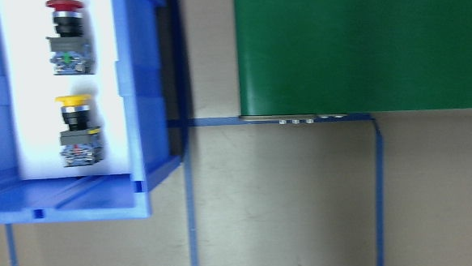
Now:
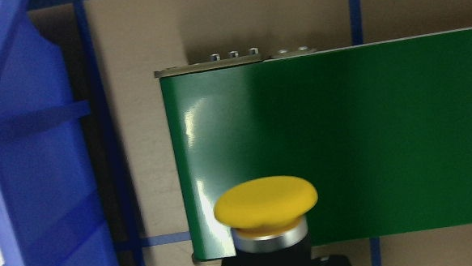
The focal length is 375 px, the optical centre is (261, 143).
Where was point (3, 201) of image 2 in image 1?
[125, 15]
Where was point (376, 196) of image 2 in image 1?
[385, 75]
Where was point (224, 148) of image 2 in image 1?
[275, 24]
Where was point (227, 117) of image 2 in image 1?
[280, 0]
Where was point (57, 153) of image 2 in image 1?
[145, 20]
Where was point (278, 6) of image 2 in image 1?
out of view
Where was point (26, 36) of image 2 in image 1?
out of view
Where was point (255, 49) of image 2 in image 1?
out of view
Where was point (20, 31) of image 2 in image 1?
out of view
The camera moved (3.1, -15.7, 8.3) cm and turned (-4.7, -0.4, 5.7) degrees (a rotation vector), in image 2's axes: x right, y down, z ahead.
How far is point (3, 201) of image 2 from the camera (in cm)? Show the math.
In image 1: (125, 15)
Lens distortion: small
With the camera's turn undone = (125, 15) rotated by (4.7, 0.4, -5.7) degrees = (110, -5)
Shift in y = -5 − 201 = -206 px
Pixels from centre = -5 − 143 = -148 px
Depth = (focal length × move down − pixels from centre × move ahead) / shift = (375 × (-15.7) − (-148) × 8.3) / (-206) = (-5887.5 − (-1228.4)) / (-206) = -4659.1 / (-206) = 22.6 cm
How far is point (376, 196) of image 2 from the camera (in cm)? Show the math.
In image 1: (385, 75)
Lens distortion: small
With the camera's turn undone = (385, 75) rotated by (4.7, 0.4, -5.7) degrees = (381, 30)
Shift in y = 30 − 196 = -166 px
Pixels from centre = 30 − 143 = -113 px
Depth = (focal length × move down − pixels from centre × move ahead) / shift = (375 × (-15.7) − (-113) × 8.3) / (-166) = (-5887.5 − (-937.9)) / (-166) = -4949.6 / (-166) = 29.8 cm
